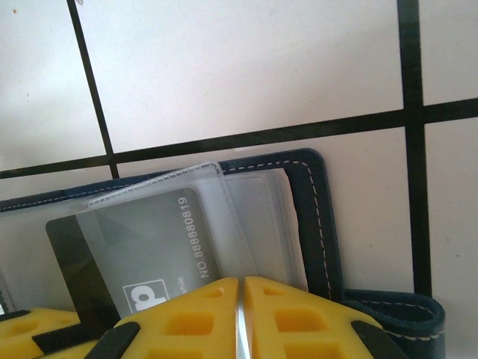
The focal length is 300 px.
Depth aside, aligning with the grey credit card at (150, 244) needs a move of 3.0 centimetres to the left and 1.2 centimetres up.
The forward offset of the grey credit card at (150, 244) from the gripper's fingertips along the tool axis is 0.8 centimetres.
